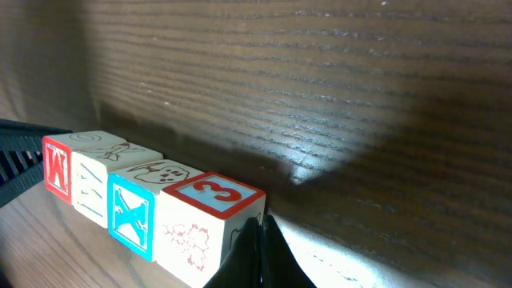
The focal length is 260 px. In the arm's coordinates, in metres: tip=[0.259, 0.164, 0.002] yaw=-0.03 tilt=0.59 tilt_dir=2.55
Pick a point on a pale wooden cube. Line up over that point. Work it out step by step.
Pale wooden cube: pixel (206, 205)
Where the gripper would land: (253, 238)
Offset right in the image: about -0.011 m
Offset up in the image: about 0.015 m
Image right, in the arm's axes = (cos(yaw), sin(yaw)) = (cos(-0.03), sin(-0.03)) = (1.000, -0.030)
Image up, in the arm's axes = (-sin(yaw), cos(yaw)) = (0.030, 1.000)
Move = offset right * image right + offset up * image up = -0.011 * (1.000, -0.030) + 0.015 * (0.030, 1.000) = (-0.011, 0.015) m
New position = tip + move = (0.259, 0.164) + (-0.011, 0.015) = (0.248, 0.179) m
Length of the move = sqrt((-0.011)^2 + 0.015^2) = 0.019 m
Lined up before moving (within 0.02 m)? 0.019 < 0.02, so yes
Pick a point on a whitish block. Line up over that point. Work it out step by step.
Whitish block: pixel (138, 182)
Where the gripper would land: (253, 238)
Offset right in the image: about -0.043 m
Offset up in the image: about 0.018 m
Image right, in the arm's axes = (cos(yaw), sin(yaw)) = (cos(-0.03), sin(-0.03)) = (1.000, -0.030)
Image up, in the arm's axes = (-sin(yaw), cos(yaw)) = (0.030, 1.000)
Move = offset right * image right + offset up * image up = -0.043 * (1.000, -0.030) + 0.018 * (0.030, 1.000) = (-0.042, 0.019) m
New position = tip + move = (0.259, 0.164) + (-0.042, 0.019) = (0.217, 0.183) m
Length of the move = sqrt((-0.042)^2 + 0.019^2) = 0.046 m
Lined up before moving (within 0.02 m)? 0.046 >= 0.02, so no
